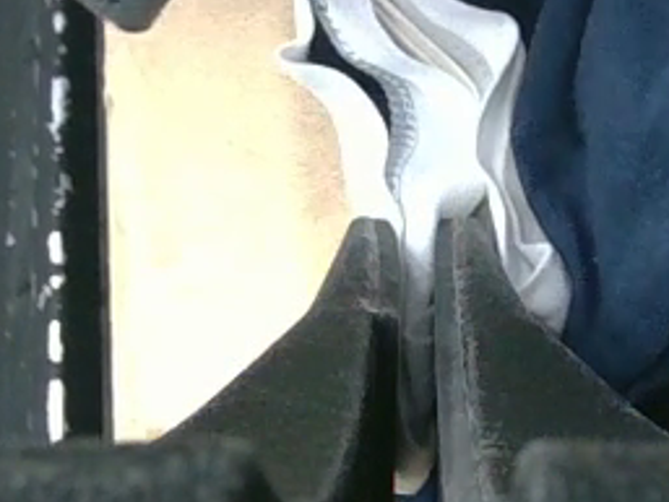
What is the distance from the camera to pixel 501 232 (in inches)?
5.35

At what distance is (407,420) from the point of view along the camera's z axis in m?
0.099

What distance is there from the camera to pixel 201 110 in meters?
0.223

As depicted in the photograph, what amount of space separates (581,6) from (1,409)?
16.8 cm

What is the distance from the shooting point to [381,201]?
0.476 ft

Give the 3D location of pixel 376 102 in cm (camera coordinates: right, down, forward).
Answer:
(0.6, -2.0, 14.9)

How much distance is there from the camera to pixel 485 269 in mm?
121

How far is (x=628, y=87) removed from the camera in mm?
126

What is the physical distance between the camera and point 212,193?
216 mm

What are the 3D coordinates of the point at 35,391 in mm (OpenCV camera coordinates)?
(-61, 28, 245)

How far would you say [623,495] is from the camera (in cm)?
3.4

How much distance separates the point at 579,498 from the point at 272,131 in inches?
6.84

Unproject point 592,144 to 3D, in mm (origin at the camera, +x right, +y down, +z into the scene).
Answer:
(30, -13, 130)

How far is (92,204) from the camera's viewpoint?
0.824 ft
